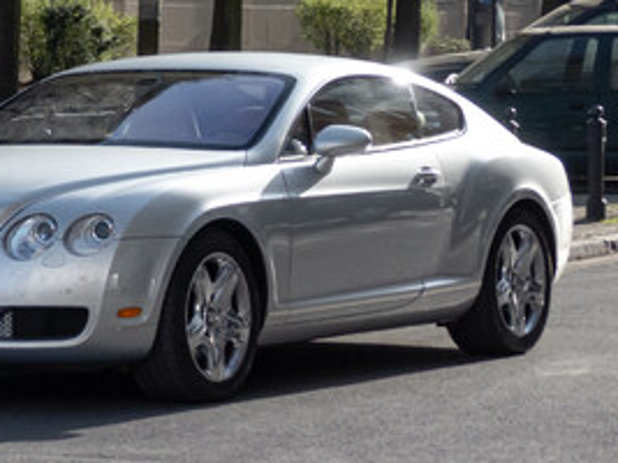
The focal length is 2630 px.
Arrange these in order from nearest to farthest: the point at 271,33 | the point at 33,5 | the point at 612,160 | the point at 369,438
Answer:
1. the point at 369,438
2. the point at 612,160
3. the point at 33,5
4. the point at 271,33

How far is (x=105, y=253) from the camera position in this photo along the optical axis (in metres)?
10.00

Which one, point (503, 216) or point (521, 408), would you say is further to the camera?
point (503, 216)

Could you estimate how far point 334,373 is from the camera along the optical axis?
38.6 feet

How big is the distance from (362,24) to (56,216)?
40.3 meters

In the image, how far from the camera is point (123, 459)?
8.94 m

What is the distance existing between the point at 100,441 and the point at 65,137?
2.15 metres

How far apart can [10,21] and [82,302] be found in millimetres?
13723

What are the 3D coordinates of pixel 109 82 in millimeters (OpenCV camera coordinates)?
(-882, -661, 11640)

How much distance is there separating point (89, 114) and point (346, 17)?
127ft

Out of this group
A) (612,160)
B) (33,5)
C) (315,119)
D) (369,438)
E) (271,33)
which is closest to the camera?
(369,438)

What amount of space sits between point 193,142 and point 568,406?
6.31 feet

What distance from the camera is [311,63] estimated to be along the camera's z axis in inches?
465

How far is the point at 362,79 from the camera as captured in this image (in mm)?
11942

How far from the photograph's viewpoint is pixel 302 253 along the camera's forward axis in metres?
11.0

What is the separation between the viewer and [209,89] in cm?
1142

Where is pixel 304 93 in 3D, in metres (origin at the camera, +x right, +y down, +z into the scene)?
(-0.02, -0.60, 11.42)

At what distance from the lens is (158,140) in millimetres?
11038

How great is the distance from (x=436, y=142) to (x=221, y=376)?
2.10 metres

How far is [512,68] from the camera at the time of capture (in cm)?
2439

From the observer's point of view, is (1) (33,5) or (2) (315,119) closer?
(2) (315,119)

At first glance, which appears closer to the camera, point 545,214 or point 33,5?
point 545,214

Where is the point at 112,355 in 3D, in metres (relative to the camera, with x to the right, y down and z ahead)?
(-0.75, 0.48, 10.11)
